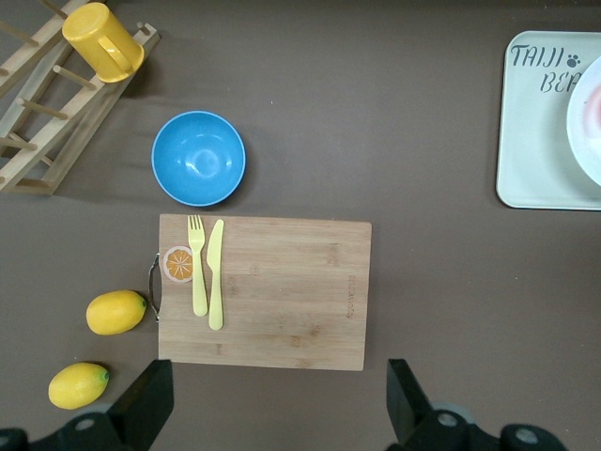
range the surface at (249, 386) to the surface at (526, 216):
52.0 centimeters.
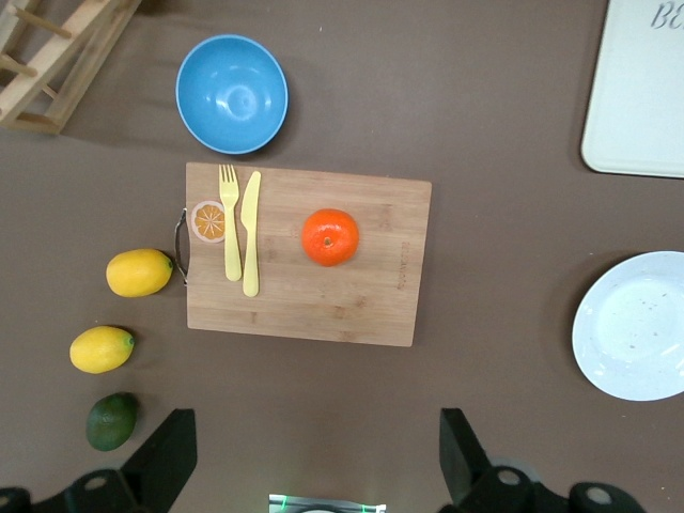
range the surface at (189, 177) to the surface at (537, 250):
48.9 centimeters.
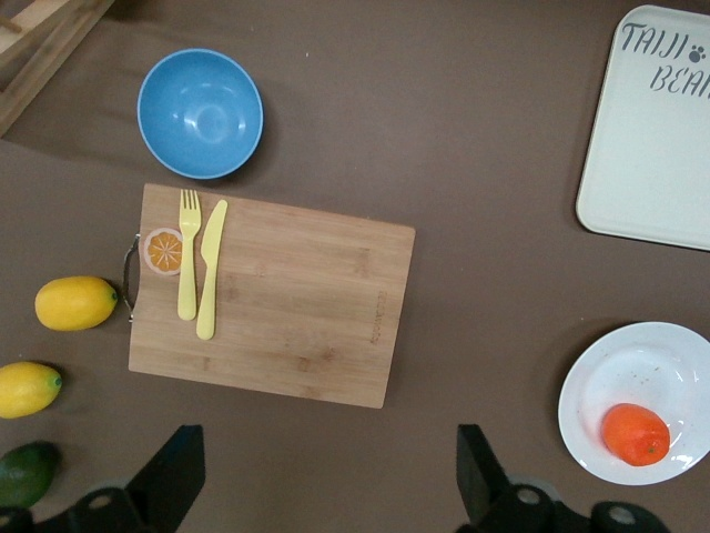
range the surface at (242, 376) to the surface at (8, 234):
33.5 centimeters.
